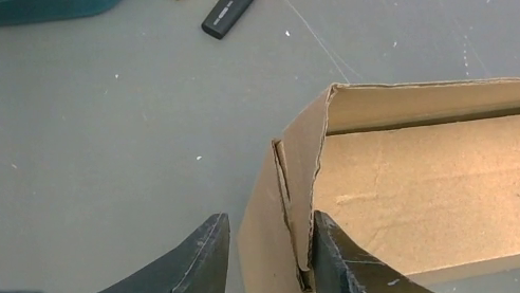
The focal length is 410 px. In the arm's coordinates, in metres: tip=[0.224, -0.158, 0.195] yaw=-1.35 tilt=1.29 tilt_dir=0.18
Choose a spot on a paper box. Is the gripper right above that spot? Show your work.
Paper box: at (430, 190)
Going straight down, the gripper lands at: (232, 291)
Error right in the picture ~ 0.062 m
Error up in the picture ~ 0.015 m
Picture right, in the arm's axes = (cos(yaw), sin(yaw)) = (cos(-1.35), sin(-1.35)) = (0.219, -0.976)
Picture up, in the arm's axes = (-sin(yaw), cos(yaw)) = (0.976, 0.219)
Move = error right * picture right + error up * picture up = 0.062 * (0.219, -0.976) + 0.015 * (0.976, 0.219) = (0.028, -0.057) m
New position = tip + move = (0.224, -0.158) + (0.028, -0.057) = (0.252, -0.215) m
Length of the move = sqrt(0.028**2 + (-0.057)**2) = 0.064 m
Lined up (within 0.02 m)? 0.064 >= 0.02, so no
